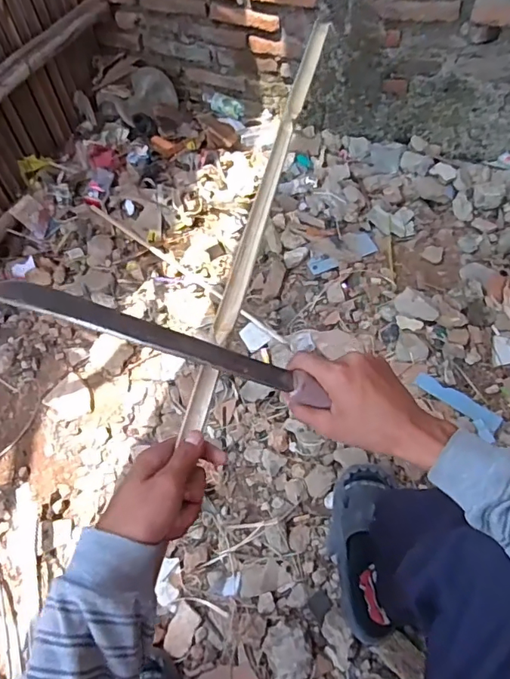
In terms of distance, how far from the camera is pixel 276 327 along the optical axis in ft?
4.118

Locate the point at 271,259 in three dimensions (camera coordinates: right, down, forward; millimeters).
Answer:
(47, -225, 1375)

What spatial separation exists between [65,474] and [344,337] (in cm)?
72.3

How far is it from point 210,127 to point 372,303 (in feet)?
2.626

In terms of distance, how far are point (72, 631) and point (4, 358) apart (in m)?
1.047

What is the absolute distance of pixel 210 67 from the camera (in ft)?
5.359

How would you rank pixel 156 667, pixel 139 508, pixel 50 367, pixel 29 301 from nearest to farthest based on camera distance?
pixel 139 508 < pixel 29 301 < pixel 156 667 < pixel 50 367

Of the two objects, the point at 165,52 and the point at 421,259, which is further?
the point at 165,52

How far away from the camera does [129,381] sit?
3.881ft

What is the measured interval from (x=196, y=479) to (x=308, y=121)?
1.467 metres

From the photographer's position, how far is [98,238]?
1430mm

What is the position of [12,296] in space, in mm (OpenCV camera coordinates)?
(-208, -37, 417)

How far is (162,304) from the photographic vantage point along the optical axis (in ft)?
4.185

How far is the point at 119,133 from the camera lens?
62.94 inches

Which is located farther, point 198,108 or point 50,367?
point 198,108

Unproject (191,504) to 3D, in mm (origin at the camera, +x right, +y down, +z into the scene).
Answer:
(-56, 146, 432)

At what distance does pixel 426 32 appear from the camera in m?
1.334

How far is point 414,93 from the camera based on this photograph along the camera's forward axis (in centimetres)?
146.8

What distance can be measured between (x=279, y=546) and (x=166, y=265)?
0.781 metres

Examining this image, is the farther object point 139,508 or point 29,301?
point 29,301

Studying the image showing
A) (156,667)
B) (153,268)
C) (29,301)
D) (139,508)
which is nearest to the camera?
(139,508)

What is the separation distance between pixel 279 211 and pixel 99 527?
1.191 m

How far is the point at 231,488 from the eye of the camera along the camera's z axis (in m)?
1.047
